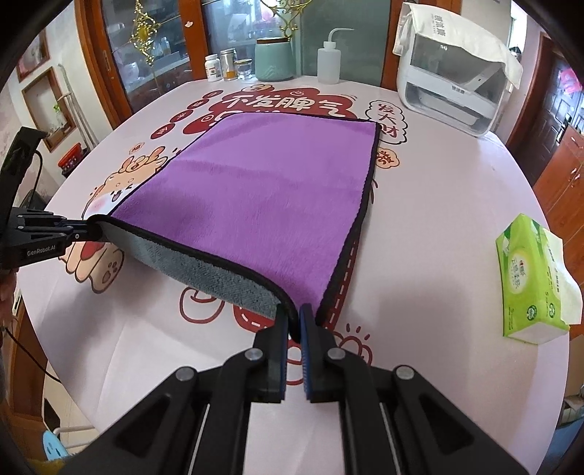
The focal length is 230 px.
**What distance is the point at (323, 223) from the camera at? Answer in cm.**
Roughly 21.9 cm.

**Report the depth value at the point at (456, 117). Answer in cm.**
Roughly 35.8 cm.

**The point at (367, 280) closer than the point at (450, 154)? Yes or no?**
Yes.

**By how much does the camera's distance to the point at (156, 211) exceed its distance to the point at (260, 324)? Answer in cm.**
Roughly 6.0 cm.

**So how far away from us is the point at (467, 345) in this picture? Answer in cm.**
Roughly 15.0 cm.

